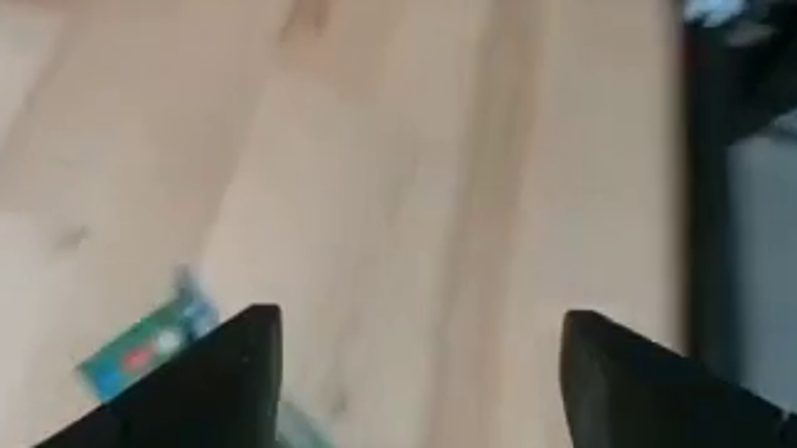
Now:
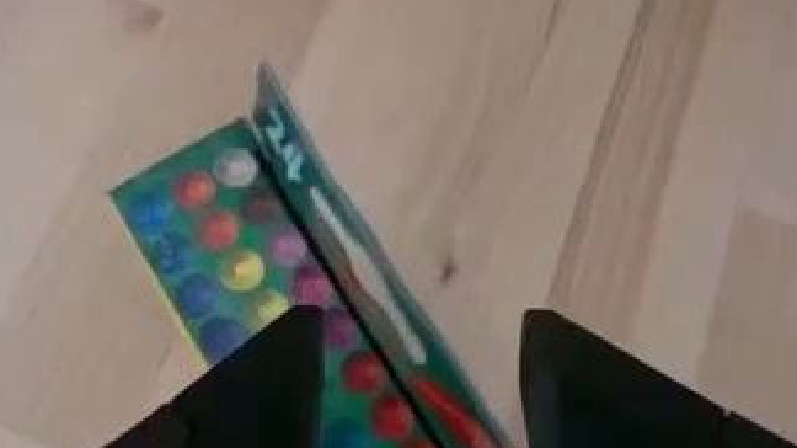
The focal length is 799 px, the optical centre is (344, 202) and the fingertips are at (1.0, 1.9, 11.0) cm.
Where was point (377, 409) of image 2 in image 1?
out of view
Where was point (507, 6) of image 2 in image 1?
[361, 200]
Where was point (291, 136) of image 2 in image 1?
[202, 308]
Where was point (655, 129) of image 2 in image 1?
[488, 285]
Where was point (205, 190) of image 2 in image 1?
[144, 358]
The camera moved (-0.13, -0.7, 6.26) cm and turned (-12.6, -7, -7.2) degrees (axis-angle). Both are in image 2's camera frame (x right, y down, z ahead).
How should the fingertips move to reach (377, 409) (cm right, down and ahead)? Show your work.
In image 1: out of view, so can't triangulate
Depth ~ 12.3 cm
Right of the camera = (x - centre x) * depth / focal length = (377 - 344) * 12.3 / 799 = 0.5 cm
Down from the camera = (y - centre y) * depth / focal length = (409 - 202) * 12.3 / 799 = 3.2 cm
Offset = (right, down, depth) - fingertips = (0.5, 3.2, 12.3) - (1.0, 1.9, 11.0) = (-0.5, 1.3, 1.3) cm
Would the fingertips close on that exact spot? maybe
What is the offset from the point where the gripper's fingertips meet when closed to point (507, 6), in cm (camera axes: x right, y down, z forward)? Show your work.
In image 1: (361, 200)
Lens distortion: small
Corrected for the turn = (361, 200) rotated by (12.6, 7, 7.2) degrees = (473, 29)
Disparity in x = 473 - 507 = -34 px
Pixels from centre = 473 - 344 = 129 px
Depth = (focal length * move right - pixels from centre * move ahead) / disparity = (799 * (-0.13) - 129 * 6.26) / (-34) = (-103.87 - 807.54) / (-34) = -911.41 / (-34) = 26.8 cm
Right of the camera = (x - centre x) * depth / focal length = (507 - 344) * 26.8 / 799 = 5.5 cm
Down from the camera = (y - centre y) * depth / focal length = (6 - 202) * 26.8 / 799 = -6.6 cm
Offset = (right, down, depth) - fingertips = (5.5, -6.6, 26.8) - (1.0, 1.9, 11.0) = (4.5, -8.5, 15.8) cm
Would the fingertips close on that exact spot? no
